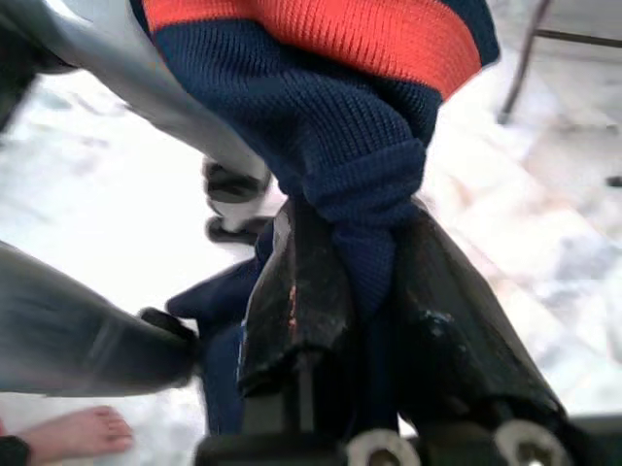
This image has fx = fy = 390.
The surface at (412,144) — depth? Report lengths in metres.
0.062 metres
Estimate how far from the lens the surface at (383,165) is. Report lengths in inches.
2.4 inches
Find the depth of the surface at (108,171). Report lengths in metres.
0.931 metres
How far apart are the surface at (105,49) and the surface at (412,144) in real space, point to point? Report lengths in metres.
0.238 metres
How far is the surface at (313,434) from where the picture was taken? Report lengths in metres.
0.063 metres
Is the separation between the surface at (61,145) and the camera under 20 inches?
no
